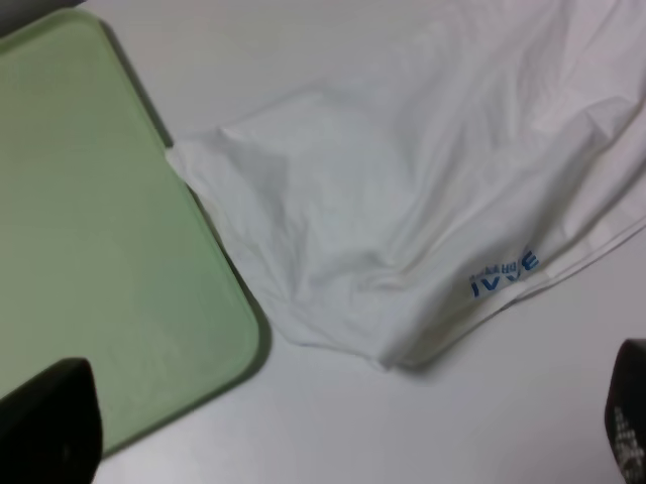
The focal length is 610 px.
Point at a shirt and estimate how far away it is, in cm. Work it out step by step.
Location: (404, 202)
Endpoints: (388, 47), (524, 299)
Size in pixels = sqrt((524 - 388)^2 + (299 - 47)^2) = 286 px
True size: about 23.2 cm
Depth = focal length * true size / size in pixels = 610 * 23.2 / 286 = 49.5 cm
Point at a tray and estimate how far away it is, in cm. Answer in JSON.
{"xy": [102, 253], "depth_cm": 48.7}
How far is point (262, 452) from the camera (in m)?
0.425
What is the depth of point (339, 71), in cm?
51.0
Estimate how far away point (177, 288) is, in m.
0.469
